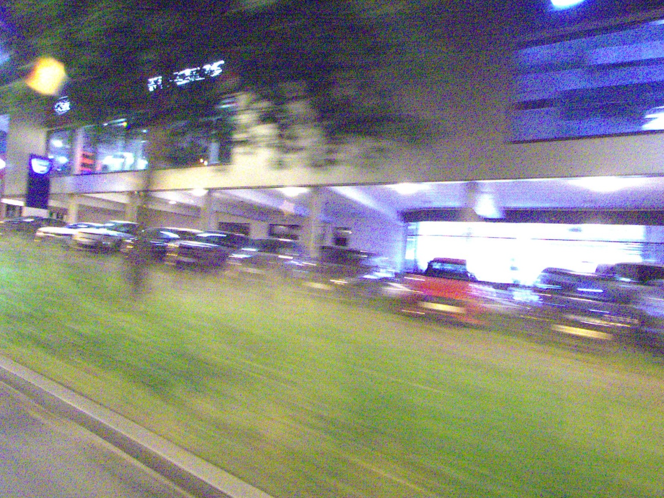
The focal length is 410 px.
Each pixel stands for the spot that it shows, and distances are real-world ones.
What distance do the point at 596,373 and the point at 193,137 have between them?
7.97m

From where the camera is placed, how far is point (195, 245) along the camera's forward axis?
13.0 meters

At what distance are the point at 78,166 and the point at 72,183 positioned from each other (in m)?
1.15

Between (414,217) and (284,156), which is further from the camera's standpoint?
(414,217)

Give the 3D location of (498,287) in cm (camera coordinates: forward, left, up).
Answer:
(2057, -847, -188)

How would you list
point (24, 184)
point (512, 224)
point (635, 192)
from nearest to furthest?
point (635, 192), point (512, 224), point (24, 184)

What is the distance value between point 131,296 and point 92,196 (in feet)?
82.0

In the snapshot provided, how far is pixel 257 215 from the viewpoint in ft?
105

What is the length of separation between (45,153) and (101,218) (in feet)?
54.3

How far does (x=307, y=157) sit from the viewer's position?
7748mm

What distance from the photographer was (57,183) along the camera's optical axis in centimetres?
2572

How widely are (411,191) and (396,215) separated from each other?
21.1ft

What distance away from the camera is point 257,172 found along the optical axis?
1708 centimetres

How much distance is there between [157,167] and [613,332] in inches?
308

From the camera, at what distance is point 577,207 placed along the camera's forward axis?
1841 centimetres

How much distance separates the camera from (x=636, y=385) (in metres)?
5.67

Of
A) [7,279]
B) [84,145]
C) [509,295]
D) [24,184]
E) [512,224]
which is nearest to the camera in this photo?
[7,279]

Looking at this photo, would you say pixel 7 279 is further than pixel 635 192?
No

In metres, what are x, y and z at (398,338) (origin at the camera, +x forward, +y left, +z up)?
(7.04, -1.15, -1.50)

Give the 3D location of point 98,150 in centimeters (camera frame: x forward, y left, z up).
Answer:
(756, 423, 173)

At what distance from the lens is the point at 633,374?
626 centimetres

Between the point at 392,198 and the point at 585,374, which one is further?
the point at 392,198

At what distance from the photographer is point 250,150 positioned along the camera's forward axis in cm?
820
